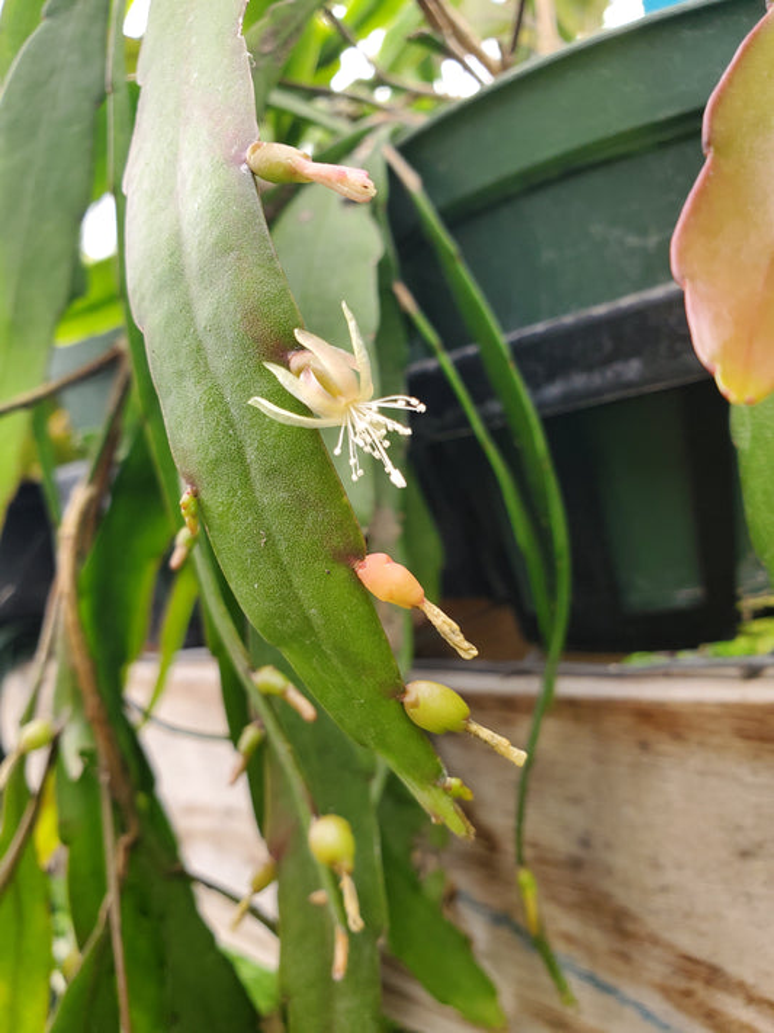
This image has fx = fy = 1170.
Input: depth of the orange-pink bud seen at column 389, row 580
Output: 12.1 cm
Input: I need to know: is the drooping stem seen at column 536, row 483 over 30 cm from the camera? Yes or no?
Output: no
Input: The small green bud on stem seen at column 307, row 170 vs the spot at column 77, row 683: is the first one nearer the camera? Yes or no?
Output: yes
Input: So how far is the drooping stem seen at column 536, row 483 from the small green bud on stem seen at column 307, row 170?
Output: 9.1 cm
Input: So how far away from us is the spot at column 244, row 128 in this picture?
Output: 13.2 cm
